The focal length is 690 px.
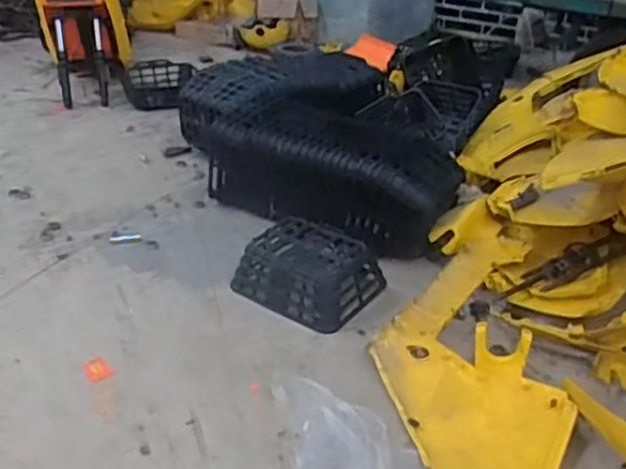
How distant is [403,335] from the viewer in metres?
1.47

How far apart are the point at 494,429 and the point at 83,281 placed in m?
1.00

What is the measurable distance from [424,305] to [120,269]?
74.9 cm

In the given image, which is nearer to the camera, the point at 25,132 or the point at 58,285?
the point at 58,285

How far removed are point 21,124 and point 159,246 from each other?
3.643 feet

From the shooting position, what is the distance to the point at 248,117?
1.91m

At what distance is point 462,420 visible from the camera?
1307 mm

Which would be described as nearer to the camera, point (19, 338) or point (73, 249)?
point (19, 338)

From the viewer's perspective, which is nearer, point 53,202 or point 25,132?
point 53,202

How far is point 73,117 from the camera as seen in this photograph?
2.67 metres

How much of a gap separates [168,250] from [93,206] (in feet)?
1.22

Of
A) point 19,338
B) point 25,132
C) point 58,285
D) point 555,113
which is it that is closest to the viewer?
point 19,338

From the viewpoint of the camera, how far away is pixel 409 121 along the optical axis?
229.9 centimetres

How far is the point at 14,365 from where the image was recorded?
1411 millimetres

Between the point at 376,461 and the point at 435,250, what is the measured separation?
0.69 m

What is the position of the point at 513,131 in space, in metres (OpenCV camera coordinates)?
(0.609, -0.311, 2.092)

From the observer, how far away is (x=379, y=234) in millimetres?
1738

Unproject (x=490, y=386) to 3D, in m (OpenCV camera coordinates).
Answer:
(0.346, 0.298, 1.348)

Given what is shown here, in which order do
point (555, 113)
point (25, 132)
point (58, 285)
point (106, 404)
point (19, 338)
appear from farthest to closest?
point (25, 132)
point (555, 113)
point (58, 285)
point (19, 338)
point (106, 404)

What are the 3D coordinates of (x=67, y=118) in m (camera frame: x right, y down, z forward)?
(-0.937, -0.442, 2.664)

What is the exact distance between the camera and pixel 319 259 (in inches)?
62.56

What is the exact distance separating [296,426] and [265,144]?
82.7 centimetres

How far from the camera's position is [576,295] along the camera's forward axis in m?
1.50
